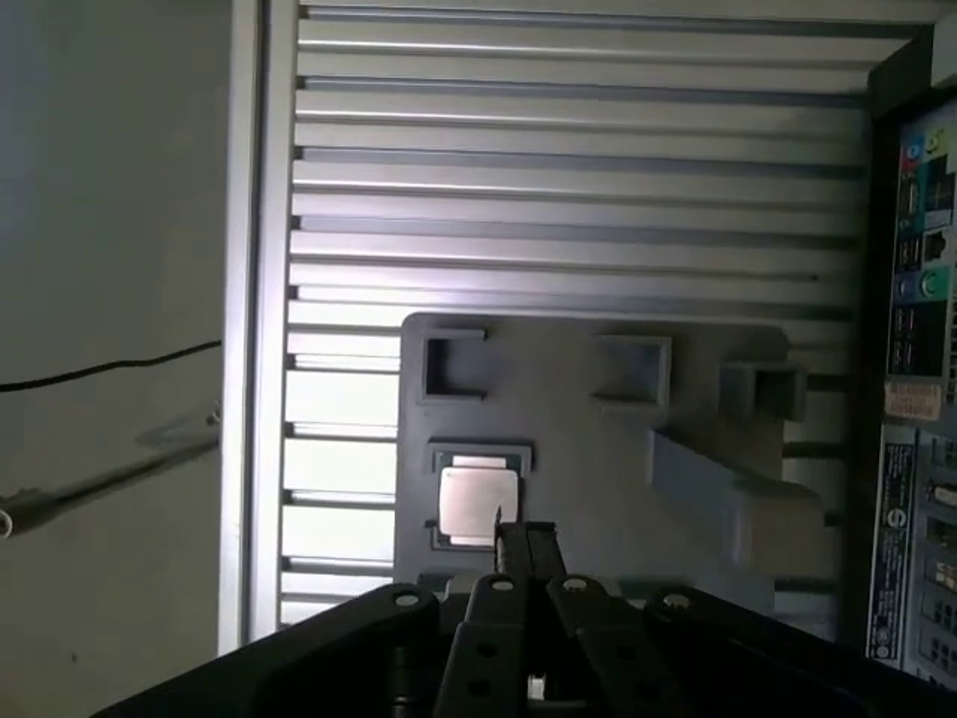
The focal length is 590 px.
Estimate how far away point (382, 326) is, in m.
0.340
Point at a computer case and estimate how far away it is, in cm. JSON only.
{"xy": [912, 374], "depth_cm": 29.6}
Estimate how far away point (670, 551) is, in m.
0.335
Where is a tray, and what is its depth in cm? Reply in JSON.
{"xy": [598, 464], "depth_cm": 33.3}
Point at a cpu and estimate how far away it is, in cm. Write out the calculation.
Position in the image: (474, 503)
Edge pixels: (438, 506), (517, 509)
Span in pixels = sqrt((517 - 438)**2 + (509 - 506)**2) = 79 px
Actual span ~ 4.3 cm
Depth = focal length * actual span / span in pixels = 590 * 4.3 / 79 = 32.1 cm
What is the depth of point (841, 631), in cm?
33.7
